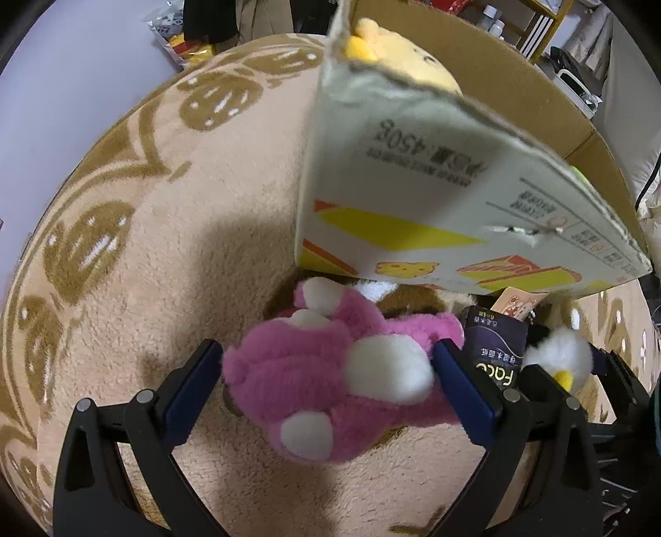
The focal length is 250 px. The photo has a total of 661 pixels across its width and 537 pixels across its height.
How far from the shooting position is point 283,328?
86 millimetres

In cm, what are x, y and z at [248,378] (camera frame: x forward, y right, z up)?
(7.8, -2.6, -3.7)

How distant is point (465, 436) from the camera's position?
120 mm

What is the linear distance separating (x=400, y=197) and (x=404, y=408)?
0.075 metres

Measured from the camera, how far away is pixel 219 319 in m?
0.124

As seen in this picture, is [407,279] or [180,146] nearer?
[407,279]

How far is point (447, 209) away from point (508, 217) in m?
0.020

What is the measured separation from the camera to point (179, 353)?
0.114 meters

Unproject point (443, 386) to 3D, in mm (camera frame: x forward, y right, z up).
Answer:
(88, 47, -47)

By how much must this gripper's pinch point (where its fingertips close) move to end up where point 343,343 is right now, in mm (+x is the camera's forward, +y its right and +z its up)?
(-43, 6, 9)

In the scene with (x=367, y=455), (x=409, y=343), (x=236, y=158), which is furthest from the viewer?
(x=236, y=158)

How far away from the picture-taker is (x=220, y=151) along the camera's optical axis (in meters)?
0.164

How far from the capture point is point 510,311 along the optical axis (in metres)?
0.131

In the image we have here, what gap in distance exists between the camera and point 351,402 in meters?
0.078

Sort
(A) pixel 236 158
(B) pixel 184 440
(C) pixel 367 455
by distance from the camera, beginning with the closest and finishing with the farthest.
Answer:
1. (B) pixel 184 440
2. (C) pixel 367 455
3. (A) pixel 236 158

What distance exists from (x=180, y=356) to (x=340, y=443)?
0.093 metres

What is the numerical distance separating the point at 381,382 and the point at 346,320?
28 mm

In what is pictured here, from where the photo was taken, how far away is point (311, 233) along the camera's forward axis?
88mm

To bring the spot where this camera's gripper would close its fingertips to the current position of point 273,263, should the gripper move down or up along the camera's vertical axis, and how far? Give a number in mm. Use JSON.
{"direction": "up", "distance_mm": 38}

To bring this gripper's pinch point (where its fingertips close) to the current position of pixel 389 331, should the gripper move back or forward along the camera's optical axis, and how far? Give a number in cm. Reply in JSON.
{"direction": "back", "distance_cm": 3.1}

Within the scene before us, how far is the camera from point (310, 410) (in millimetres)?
75

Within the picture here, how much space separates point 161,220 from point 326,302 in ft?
0.402

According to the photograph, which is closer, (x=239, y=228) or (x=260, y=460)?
(x=260, y=460)

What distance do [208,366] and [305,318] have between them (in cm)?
4.5

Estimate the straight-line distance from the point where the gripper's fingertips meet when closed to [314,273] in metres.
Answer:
0.034

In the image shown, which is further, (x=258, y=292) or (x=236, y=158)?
(x=236, y=158)

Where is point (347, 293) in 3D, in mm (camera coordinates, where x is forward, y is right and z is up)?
(104, 8, -10)
